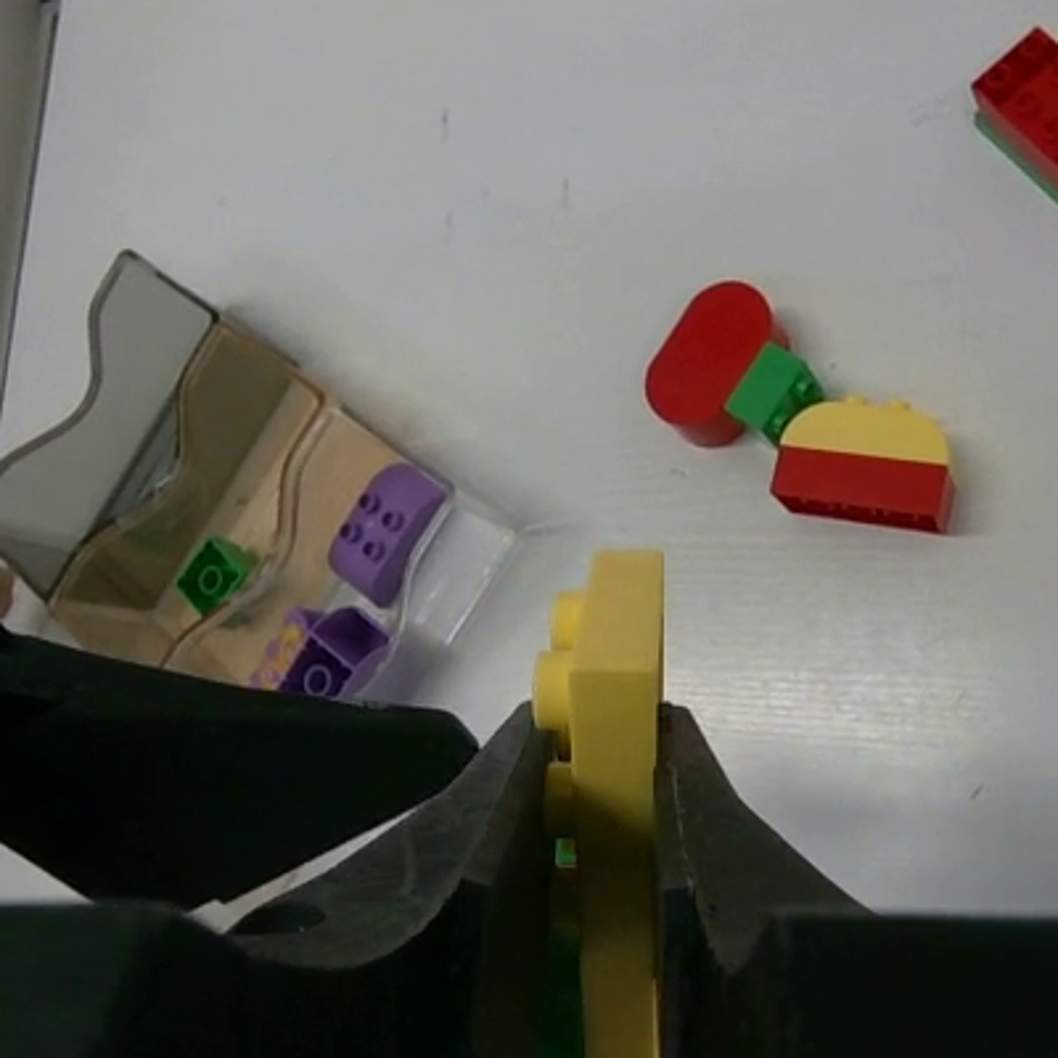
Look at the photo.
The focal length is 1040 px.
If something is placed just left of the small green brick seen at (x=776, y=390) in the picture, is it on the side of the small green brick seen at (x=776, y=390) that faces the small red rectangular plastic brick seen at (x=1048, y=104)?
no

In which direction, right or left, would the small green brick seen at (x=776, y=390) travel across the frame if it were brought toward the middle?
left

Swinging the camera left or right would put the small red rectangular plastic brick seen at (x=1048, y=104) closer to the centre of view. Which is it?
right

